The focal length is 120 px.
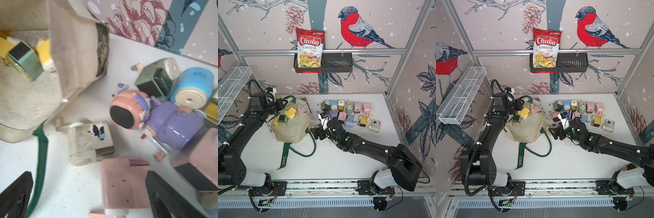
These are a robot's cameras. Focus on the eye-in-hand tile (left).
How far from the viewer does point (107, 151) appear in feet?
0.698

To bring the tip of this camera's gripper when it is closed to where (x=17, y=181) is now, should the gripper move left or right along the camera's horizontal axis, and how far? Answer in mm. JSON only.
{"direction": "left", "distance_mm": 45}

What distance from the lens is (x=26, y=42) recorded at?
0.310 metres

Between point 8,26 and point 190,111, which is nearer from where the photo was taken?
point 190,111

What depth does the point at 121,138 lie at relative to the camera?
0.904 feet

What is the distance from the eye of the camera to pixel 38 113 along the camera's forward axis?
0.283 metres

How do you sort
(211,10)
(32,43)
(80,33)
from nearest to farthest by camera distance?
(80,33) → (32,43) → (211,10)

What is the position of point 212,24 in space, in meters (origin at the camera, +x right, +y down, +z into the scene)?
(0.280, -0.217, 0.386)

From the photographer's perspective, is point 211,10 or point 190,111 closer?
point 190,111

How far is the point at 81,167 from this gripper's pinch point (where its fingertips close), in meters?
0.160

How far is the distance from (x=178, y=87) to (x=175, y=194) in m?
0.236

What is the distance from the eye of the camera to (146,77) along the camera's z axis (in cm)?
29.1

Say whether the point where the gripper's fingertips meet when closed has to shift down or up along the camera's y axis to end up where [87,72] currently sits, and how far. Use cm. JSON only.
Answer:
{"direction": "up", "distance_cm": 11.7}

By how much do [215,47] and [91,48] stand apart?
39.2 centimetres

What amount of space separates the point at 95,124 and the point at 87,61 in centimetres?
11.5

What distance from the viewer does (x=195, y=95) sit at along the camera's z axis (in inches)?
9.92

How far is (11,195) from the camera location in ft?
0.206

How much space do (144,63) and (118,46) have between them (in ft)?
0.382

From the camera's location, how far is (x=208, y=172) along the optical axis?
0.196 metres

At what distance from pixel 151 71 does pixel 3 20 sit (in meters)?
0.372

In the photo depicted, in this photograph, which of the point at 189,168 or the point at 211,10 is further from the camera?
the point at 211,10

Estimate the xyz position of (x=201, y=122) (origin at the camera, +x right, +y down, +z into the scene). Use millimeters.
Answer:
(149, 21, 229)

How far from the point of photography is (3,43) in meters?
0.287

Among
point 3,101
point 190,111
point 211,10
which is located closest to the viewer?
point 190,111

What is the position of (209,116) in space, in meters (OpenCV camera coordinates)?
(0.182, 0.013, 0.260)

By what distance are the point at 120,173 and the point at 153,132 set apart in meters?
0.105

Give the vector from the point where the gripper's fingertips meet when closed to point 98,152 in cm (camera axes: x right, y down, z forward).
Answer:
(-0.5, 2.0, 11.5)
